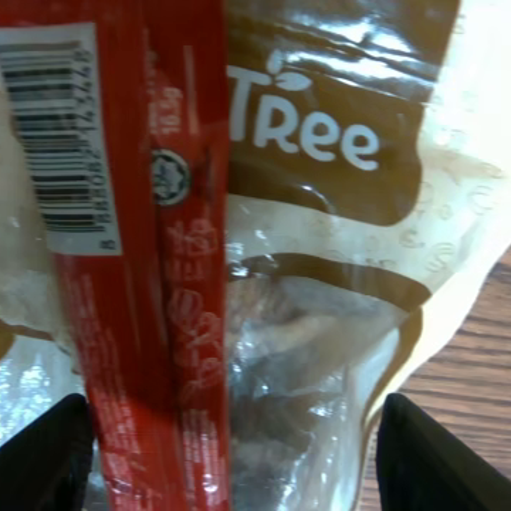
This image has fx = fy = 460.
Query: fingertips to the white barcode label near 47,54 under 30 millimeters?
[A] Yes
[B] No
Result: B
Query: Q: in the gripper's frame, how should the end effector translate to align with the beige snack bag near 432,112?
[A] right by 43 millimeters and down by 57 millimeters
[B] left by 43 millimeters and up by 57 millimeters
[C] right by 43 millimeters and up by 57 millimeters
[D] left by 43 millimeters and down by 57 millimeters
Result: C
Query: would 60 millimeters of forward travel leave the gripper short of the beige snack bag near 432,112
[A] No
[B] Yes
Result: A
